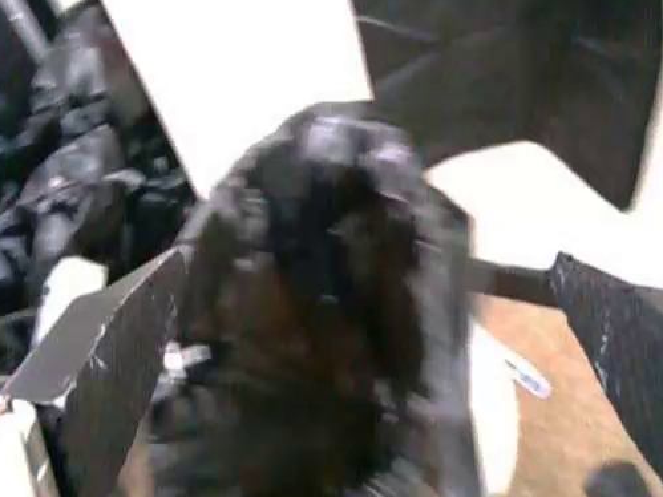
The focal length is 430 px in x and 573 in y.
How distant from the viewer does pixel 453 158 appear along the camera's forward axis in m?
0.57

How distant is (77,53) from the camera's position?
0.71m

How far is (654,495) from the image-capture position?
473mm

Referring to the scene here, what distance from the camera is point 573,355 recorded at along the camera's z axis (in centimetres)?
58.0

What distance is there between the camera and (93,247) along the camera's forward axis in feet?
2.33

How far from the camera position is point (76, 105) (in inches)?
27.74

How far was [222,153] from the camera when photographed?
2.494 ft
